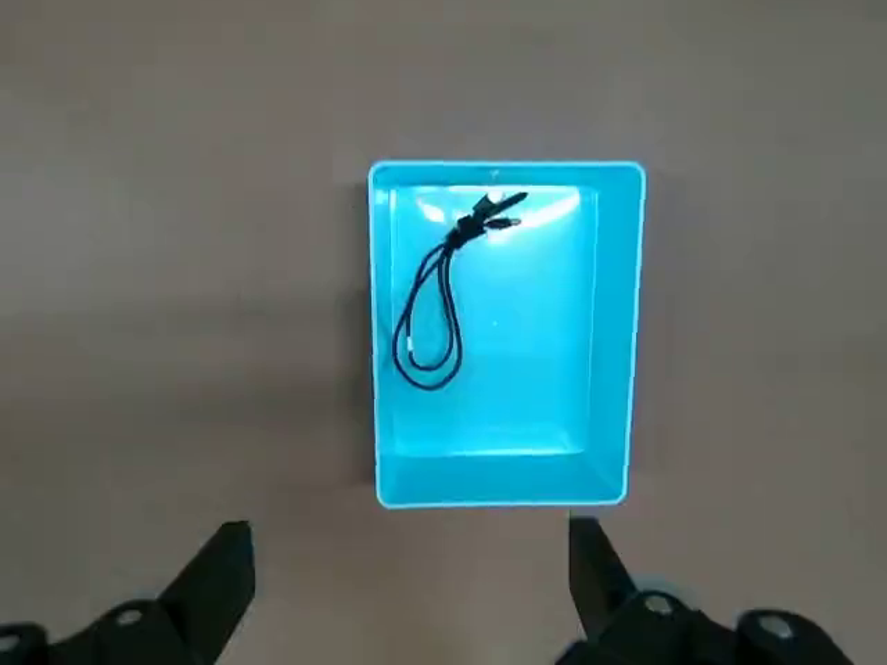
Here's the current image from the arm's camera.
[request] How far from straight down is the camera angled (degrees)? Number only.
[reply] 10
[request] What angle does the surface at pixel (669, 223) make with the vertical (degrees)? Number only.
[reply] 90
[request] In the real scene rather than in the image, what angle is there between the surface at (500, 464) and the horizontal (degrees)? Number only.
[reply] 84
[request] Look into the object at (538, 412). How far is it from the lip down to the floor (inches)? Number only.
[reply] 4
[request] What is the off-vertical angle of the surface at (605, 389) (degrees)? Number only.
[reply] 7
